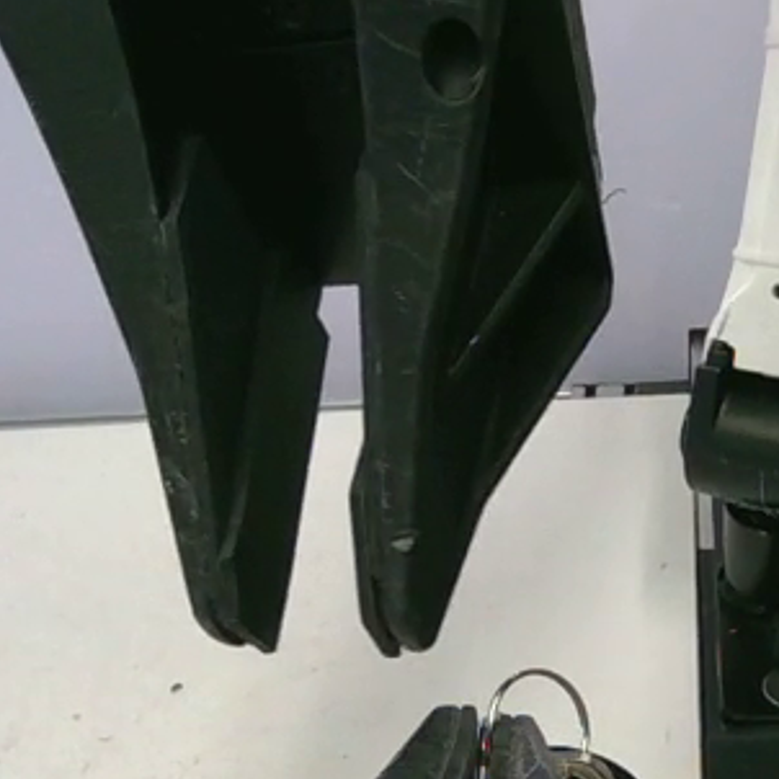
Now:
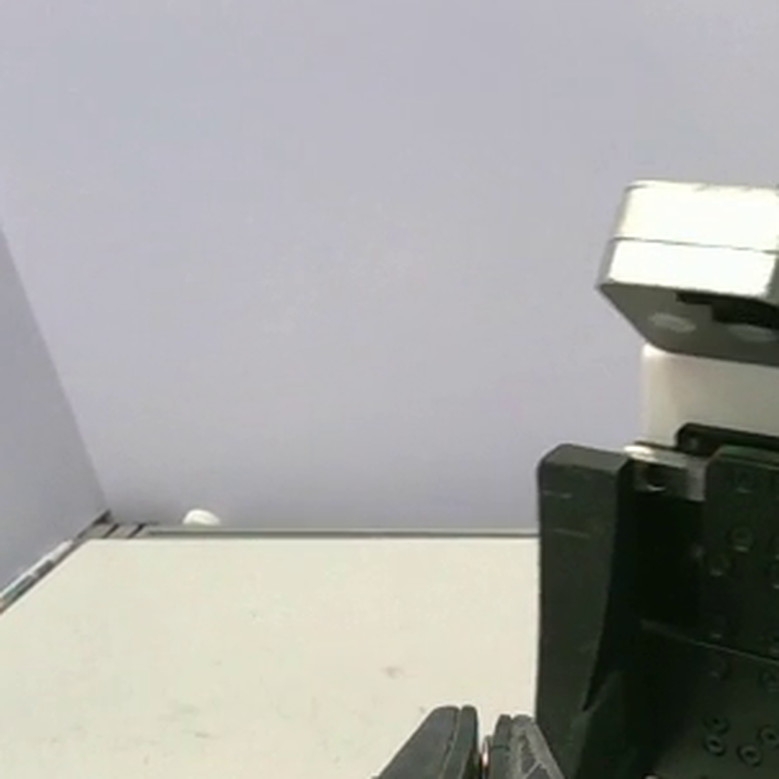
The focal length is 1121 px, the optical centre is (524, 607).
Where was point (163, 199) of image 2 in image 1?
out of view
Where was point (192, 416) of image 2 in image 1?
out of view
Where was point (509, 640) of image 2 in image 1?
[309, 525]
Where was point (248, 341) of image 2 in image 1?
out of view
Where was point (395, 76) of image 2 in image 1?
out of view
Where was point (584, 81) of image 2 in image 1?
out of view
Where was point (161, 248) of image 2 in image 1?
out of view
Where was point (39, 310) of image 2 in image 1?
out of view
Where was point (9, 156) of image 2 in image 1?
out of view
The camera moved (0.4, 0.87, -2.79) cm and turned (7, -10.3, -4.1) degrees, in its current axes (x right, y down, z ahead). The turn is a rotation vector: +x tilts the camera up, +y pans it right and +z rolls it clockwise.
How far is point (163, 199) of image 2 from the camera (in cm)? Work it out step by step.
Same point in image 1: out of view, so can't triangulate
Estimated depth ≈ 91.3 cm
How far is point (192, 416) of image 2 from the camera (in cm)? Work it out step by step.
Same point in image 1: out of view, so can't triangulate
Estimated depth ≈ 102.0 cm
